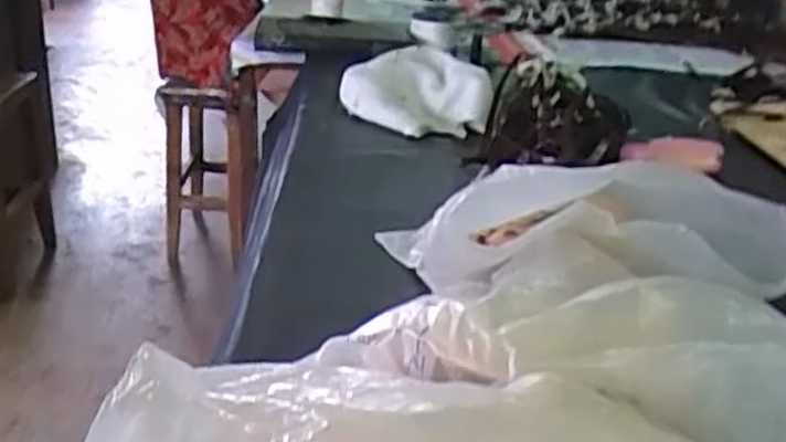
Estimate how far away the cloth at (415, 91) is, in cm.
119.7
